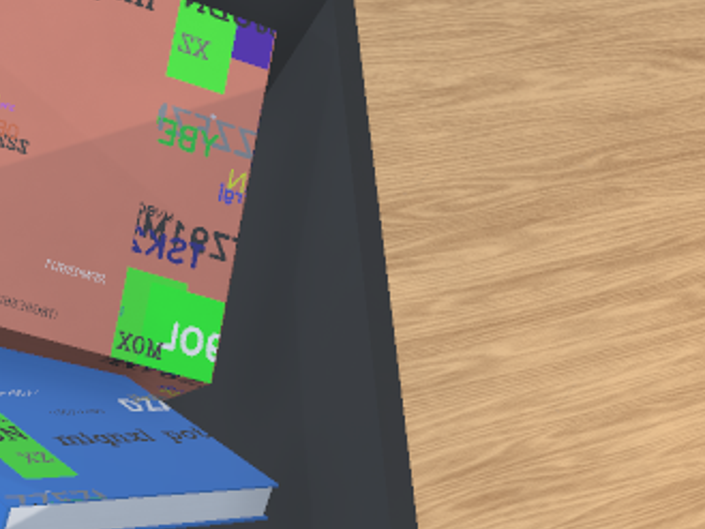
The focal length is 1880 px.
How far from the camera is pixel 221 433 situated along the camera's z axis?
908 millimetres

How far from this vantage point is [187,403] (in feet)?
3.158

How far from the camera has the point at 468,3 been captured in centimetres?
142.3

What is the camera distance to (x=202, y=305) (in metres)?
0.845

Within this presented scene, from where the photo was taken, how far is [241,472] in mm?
785

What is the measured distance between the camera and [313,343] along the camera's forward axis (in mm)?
837
